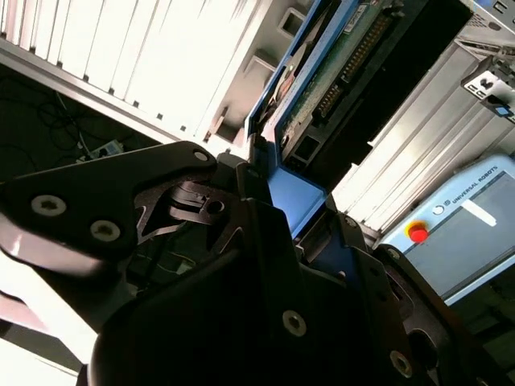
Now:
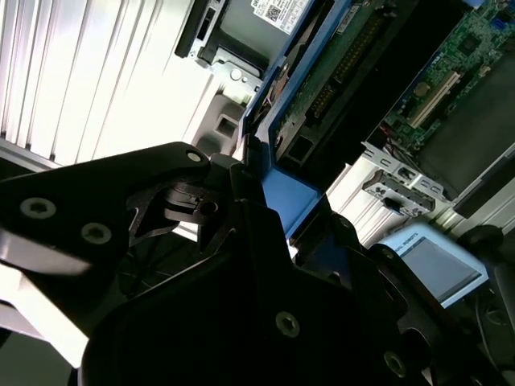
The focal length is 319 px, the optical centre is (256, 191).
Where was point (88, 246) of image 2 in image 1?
on the gripper
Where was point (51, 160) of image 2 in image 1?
[85, 81]
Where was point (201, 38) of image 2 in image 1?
out of view
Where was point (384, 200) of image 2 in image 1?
[486, 99]
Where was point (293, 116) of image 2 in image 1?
moved
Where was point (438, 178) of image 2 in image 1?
out of view
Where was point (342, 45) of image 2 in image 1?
moved
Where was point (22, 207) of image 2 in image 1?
on the gripper
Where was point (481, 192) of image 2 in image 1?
out of view
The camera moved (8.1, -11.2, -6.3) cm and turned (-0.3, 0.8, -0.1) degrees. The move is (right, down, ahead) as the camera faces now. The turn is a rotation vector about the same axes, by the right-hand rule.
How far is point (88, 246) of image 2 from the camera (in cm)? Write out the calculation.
Same point in image 1: it moves with the camera, so can't triangulate
Depth ≈ 6.5 cm
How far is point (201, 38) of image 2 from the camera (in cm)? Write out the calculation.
Same point in image 1: out of view, so can't triangulate
Depth ≈ 27.6 cm
